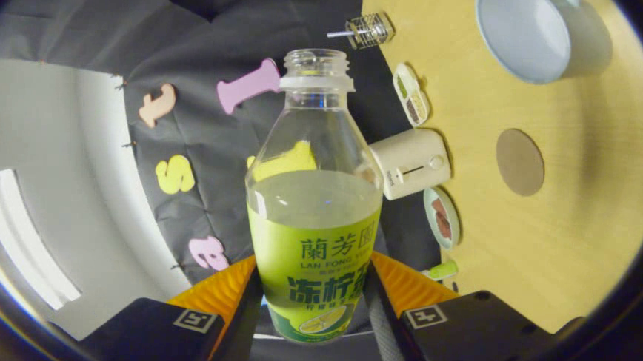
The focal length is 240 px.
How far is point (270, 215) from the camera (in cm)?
8.9
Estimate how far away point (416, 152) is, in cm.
48.6
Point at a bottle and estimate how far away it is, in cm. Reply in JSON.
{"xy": [312, 176], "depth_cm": 8.9}
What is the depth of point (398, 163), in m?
0.489
